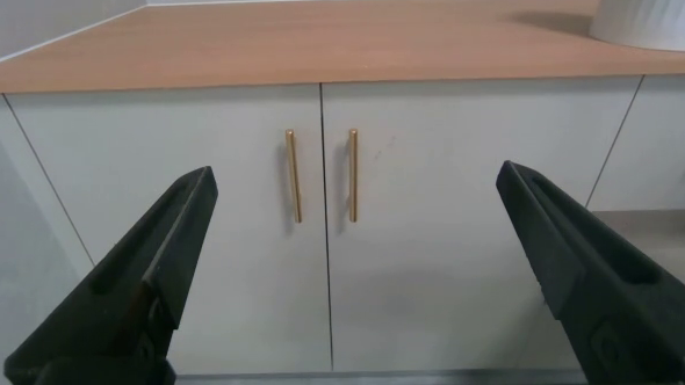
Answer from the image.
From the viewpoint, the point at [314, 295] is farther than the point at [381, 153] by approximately 15.4 cm.
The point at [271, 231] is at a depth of 56.6 cm.
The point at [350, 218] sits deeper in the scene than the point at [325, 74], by 10.5 cm.
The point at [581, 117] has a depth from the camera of 48.0 cm.
